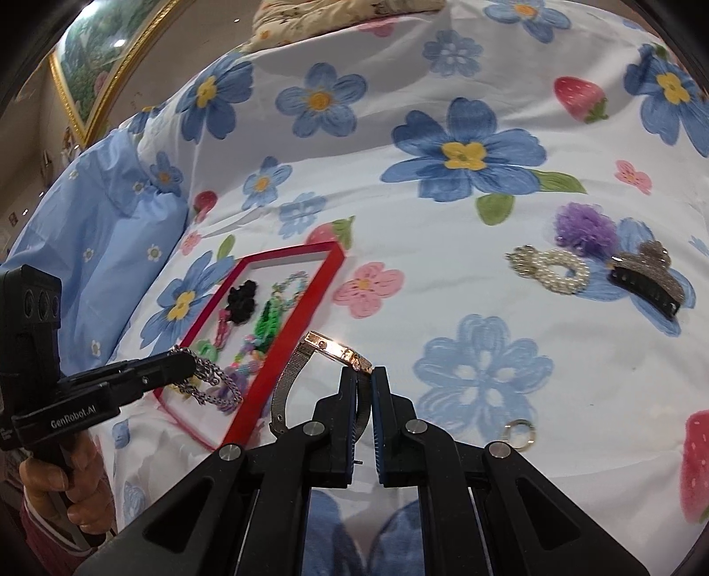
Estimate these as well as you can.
Input: Work out how far the floral bedsheet located at (x=399, y=89) is from the camera's viewpoint. Give it in inches. Tell me briefly.
Output: 15.3 inches, roughly.
Input: Is the gold watch located at (x=337, y=352) more distant from the camera than 2 inches?
Output: yes
Input: Less than 58 inches from the camera: is that where the spot at pixel (x=205, y=213) is?
Output: yes
Input: Nearer to camera: the spot at pixel (x=273, y=256), or the spot at pixel (x=259, y=186)? Tell me briefly.
Output: The spot at pixel (x=273, y=256) is closer to the camera.
Input: How much distance lies between the gold watch located at (x=337, y=352) and the spot at pixel (x=273, y=256), point to point (inches)? Tell me briefly.
Output: approx 13.3 inches
Input: Give the depth of the spot at pixel (x=139, y=343) relative to the camera. Give it in inches. Tell me briefly.
Output: I'd say 17.9 inches.
Input: I need to know which is nearer the camera, the spot at pixel (x=280, y=107) or the spot at pixel (x=351, y=383). Tell me briefly.
Output: Closer: the spot at pixel (x=351, y=383)
Input: What's the z-distance of the spot at pixel (x=550, y=247) from the camera (inches)? Tell me briefly.
Output: That's 9.4 inches.
